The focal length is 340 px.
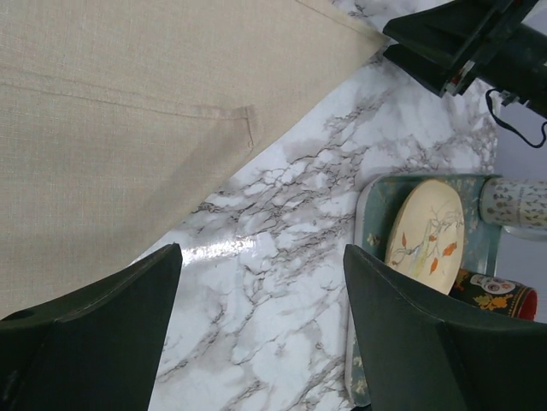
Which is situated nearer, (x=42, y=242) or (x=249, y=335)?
(x=42, y=242)

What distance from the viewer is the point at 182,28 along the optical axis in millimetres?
246

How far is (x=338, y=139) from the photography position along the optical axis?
368 mm

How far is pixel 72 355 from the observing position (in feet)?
0.232

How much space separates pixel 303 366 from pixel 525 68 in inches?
14.86

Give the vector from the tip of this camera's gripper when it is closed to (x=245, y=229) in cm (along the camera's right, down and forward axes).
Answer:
(-2.1, 0.0, 15.9)

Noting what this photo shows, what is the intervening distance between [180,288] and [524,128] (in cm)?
69.5

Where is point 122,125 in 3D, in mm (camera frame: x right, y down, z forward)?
(-105, -58, 229)

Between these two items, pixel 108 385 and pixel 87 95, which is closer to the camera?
pixel 108 385

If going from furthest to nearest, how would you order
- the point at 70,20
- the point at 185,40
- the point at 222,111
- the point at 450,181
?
1. the point at 450,181
2. the point at 222,111
3. the point at 185,40
4. the point at 70,20

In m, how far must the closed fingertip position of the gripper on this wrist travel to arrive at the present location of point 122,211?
0.138

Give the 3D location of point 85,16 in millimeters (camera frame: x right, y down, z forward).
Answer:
(-120, -121, 208)

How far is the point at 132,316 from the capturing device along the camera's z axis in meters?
0.099

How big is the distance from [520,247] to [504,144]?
0.206 m

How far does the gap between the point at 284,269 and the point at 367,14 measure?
294 mm

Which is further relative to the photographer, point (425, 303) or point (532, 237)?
point (532, 237)

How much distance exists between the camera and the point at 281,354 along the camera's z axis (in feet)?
1.178

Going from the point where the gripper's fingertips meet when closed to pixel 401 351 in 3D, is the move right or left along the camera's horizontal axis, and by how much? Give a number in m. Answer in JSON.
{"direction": "right", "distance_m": 0.037}

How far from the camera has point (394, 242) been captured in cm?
41.7

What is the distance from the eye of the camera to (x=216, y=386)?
0.313m

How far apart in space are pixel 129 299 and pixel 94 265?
0.153 meters

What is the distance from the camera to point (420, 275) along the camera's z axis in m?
0.489

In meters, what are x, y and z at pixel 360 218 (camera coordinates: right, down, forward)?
(0.099, 0.011, 0.392)

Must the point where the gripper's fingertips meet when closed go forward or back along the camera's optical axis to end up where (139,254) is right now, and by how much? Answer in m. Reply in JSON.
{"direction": "forward", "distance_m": 0.098}

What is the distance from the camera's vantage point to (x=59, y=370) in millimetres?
66

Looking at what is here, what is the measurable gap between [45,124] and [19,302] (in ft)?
0.350

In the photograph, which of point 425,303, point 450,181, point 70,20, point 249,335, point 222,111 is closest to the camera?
point 425,303
